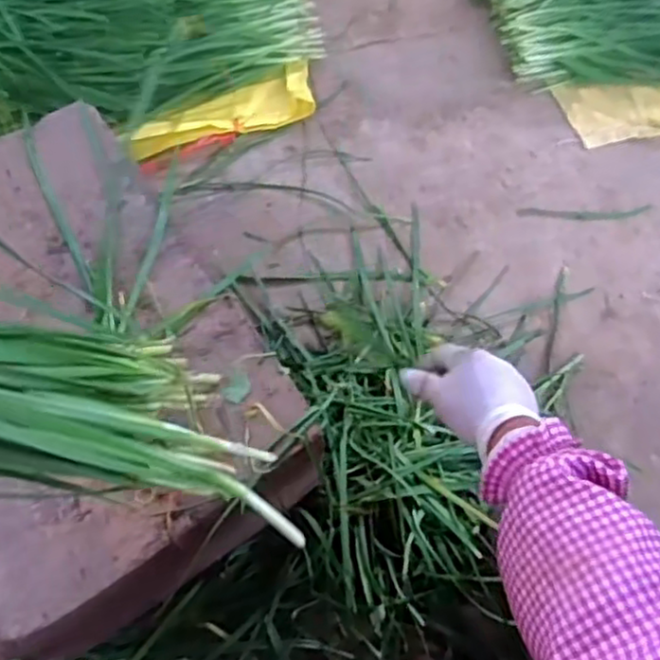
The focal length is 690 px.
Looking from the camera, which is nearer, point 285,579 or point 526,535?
point 526,535

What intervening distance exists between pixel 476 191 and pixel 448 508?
43.7 centimetres

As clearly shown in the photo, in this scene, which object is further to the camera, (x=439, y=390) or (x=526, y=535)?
(x=439, y=390)

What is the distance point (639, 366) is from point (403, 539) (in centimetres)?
35.4

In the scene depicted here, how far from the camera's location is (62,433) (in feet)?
1.051

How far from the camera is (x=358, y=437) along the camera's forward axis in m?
0.731

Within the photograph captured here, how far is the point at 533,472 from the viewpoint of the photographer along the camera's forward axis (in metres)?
0.426

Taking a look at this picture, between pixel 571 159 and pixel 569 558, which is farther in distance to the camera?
pixel 571 159

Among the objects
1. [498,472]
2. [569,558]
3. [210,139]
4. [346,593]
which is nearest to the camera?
[569,558]

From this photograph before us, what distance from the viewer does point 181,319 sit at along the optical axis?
0.597 metres

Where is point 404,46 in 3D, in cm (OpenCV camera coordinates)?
(10.7, -40.4, 101.1)

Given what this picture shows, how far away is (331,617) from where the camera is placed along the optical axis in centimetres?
67.8

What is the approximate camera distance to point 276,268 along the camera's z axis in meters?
0.850

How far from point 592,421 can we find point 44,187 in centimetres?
63.3

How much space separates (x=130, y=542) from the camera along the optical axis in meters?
0.514

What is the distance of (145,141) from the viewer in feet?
3.036

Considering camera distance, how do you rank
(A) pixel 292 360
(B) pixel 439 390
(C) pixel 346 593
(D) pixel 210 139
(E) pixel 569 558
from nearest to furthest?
(E) pixel 569 558 → (B) pixel 439 390 → (C) pixel 346 593 → (A) pixel 292 360 → (D) pixel 210 139

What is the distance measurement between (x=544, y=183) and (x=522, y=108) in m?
0.122

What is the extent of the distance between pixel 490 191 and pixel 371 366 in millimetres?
313

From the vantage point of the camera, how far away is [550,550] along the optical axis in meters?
0.402

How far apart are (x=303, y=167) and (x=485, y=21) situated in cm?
37.2

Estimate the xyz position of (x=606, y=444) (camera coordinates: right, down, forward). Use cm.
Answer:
(31.0, 13.1, 77.4)

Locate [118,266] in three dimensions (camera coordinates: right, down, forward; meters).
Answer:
(-0.190, -0.055, 0.614)
